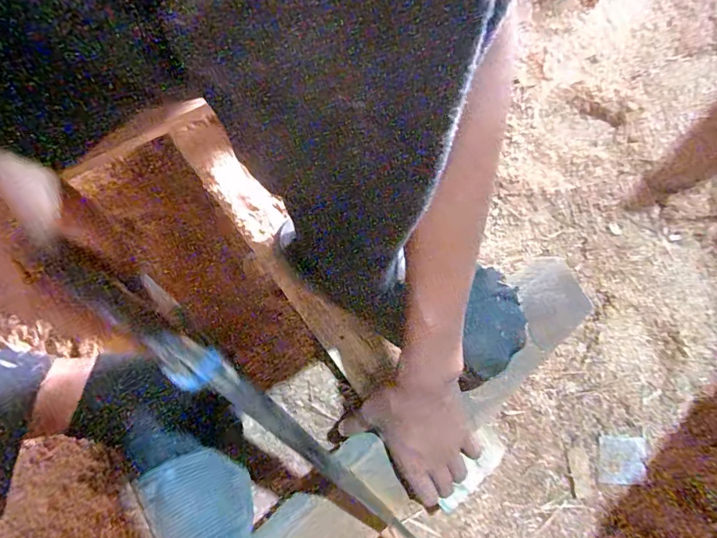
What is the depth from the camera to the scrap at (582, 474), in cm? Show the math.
Opposite edges: (575, 444), (586, 498)
Actual size across the view ~ 6.0 cm
Size in the image = sqrt((586 - 575)**2 + (498 - 444)**2) = 55 px
Focal length ~ 460 px
Distance from the camera = focal length * actual size / size in the image = 460 * 6.0 / 55 = 50.2 cm
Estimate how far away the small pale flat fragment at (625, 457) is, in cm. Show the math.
Opposite edges: (622, 435), (622, 485)
Actual size across the view ~ 5.5 cm
Size in the image = 485 - 435 = 50 px
Distance from the camera = focal length * actual size / size in the image = 460 * 5.5 / 50 = 50.6 cm
